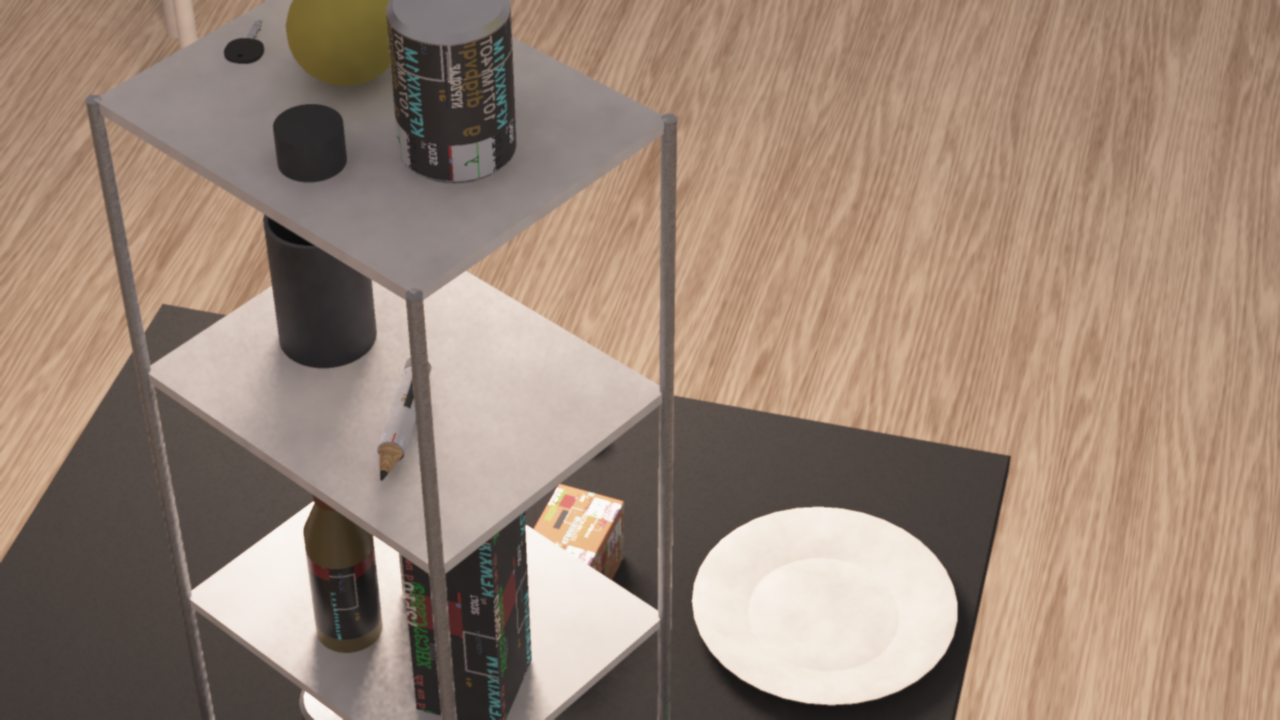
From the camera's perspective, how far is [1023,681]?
10.133 feet

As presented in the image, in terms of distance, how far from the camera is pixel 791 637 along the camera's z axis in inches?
85.37

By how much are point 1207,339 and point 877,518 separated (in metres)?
1.459

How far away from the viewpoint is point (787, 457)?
234.3 cm

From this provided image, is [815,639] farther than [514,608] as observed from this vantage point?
Yes

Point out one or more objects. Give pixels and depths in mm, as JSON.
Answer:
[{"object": "marker", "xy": [398, 423], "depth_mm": 1657}, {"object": "bottle", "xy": [342, 580], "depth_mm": 1786}]

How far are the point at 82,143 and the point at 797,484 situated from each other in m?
1.970

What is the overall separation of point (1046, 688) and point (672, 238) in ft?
5.331

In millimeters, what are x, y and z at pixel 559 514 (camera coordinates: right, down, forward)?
(-72, 138, 2185)

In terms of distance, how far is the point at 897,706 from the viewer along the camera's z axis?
2115mm

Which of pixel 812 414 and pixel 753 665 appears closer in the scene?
pixel 753 665

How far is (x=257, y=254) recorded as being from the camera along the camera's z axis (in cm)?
371.5

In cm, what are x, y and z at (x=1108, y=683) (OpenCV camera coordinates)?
(59.1, 40.8, 308.6)

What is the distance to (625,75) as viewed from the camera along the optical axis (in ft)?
13.315

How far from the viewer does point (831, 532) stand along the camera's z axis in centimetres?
225.2

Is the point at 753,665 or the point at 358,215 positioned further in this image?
the point at 753,665

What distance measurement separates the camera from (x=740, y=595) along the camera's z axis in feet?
7.222

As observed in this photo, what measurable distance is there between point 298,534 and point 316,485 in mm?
300
